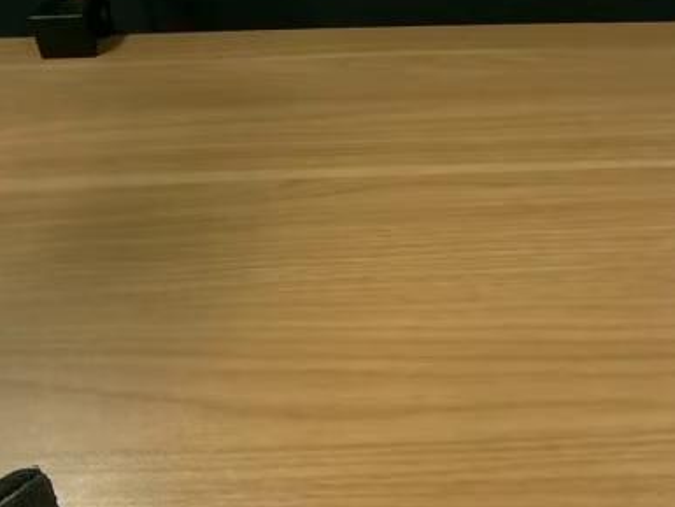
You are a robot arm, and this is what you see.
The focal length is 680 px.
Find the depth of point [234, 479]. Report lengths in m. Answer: That's 0.254 m.
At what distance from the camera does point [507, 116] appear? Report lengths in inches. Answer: 18.1 in or so.
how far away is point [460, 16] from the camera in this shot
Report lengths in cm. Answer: 65.8 cm.
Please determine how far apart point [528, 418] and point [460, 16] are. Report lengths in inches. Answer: Just about 19.4 in.
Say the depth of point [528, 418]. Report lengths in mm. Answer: Close to 267 mm.
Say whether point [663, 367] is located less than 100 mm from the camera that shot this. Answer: Nope
